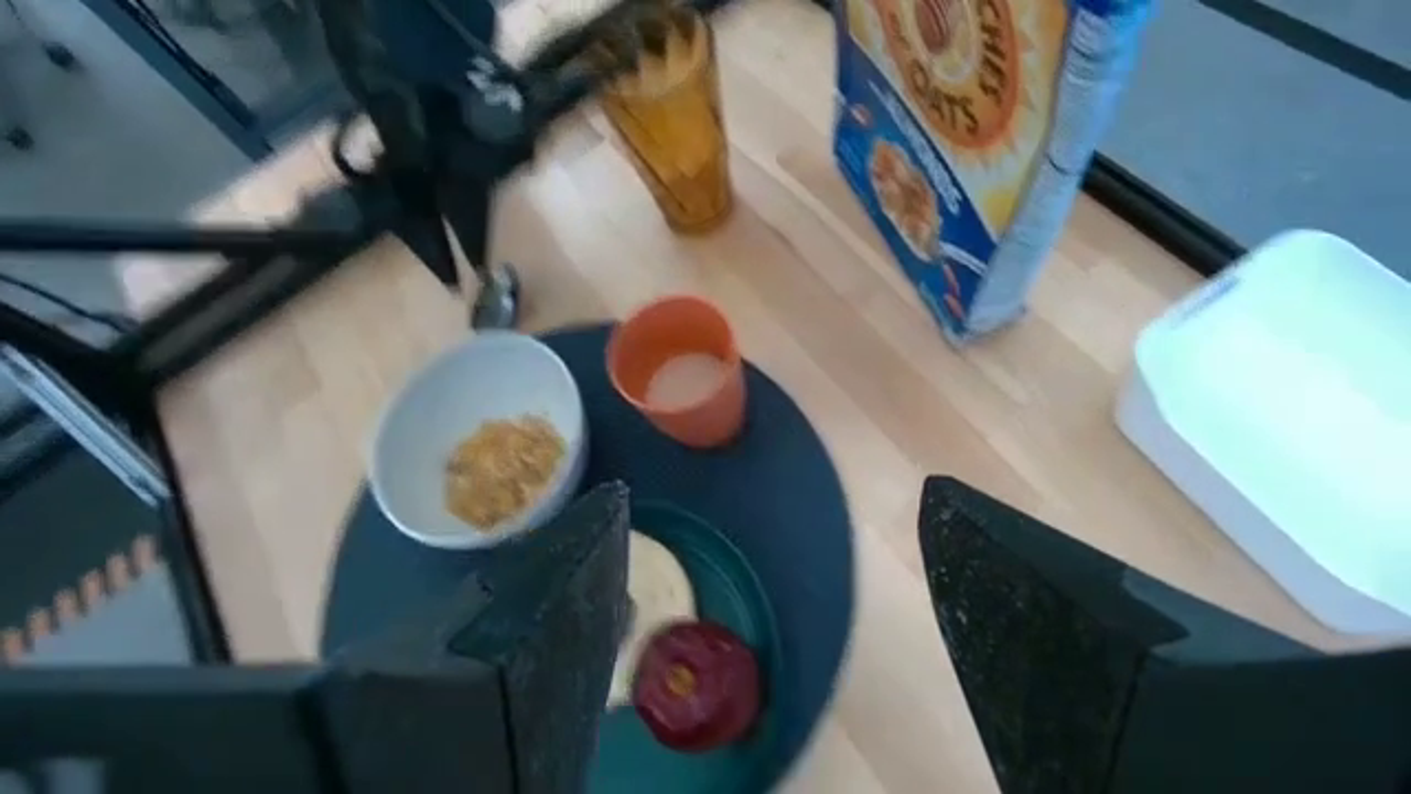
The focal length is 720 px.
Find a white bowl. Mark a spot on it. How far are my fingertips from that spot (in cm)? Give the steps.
Where the fingertips would meet: at (773, 518), depth ≈ 10.9 cm
White bowl: at (497, 378), depth ≈ 54.2 cm
Ahead = object depth - fingertip depth = 54.2 - 10.9 = 43.3 cm
Right of the fingertips ≈ -16.7 cm
Down from the fingertips ≈ -3.2 cm
Total distance = sqrt(ahead^2 + right^2 + down^2) = sqrt(43.3^2 + (-16.7)^2 + (-3.2)^2) = 46.5 cm
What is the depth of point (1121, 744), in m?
0.06
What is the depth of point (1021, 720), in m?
0.08
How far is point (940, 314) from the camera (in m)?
0.50
